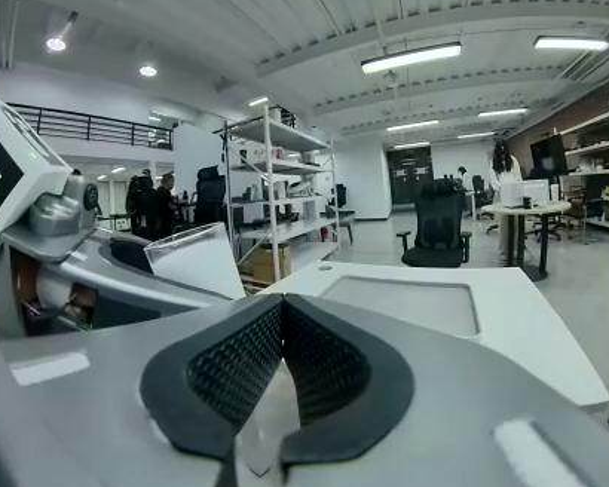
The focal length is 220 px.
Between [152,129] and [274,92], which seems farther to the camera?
[152,129]

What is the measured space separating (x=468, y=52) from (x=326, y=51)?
6.161 ft

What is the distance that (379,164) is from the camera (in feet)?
15.20

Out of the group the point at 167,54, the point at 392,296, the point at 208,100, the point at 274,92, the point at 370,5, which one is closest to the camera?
the point at 392,296

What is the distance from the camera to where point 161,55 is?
343.9 centimetres

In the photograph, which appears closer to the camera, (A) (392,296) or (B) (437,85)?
(A) (392,296)

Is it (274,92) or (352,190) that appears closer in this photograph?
(274,92)

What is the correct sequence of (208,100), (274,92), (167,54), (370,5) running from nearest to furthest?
1. (370,5)
2. (274,92)
3. (167,54)
4. (208,100)

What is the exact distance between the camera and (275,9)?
1.20m

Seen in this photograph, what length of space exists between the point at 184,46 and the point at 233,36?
1.658 ft

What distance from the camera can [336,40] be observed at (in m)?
1.59

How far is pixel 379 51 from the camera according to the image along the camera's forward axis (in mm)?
1874

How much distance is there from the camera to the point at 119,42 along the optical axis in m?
2.61

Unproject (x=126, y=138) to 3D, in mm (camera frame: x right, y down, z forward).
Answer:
(-4993, -2695, 4698)

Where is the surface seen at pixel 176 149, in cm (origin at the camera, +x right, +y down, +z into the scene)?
(-403.8, -280.6, 589.4)

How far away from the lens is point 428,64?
6.976 ft

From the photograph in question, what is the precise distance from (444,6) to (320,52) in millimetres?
1274

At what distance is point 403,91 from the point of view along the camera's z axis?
2.80 metres

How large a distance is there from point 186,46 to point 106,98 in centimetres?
523.7

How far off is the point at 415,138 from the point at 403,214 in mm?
1870

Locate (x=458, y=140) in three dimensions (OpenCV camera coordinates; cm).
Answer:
(348.6, -212.0, 410.4)

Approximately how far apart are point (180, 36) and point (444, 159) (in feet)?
17.17

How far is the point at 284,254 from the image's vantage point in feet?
6.25
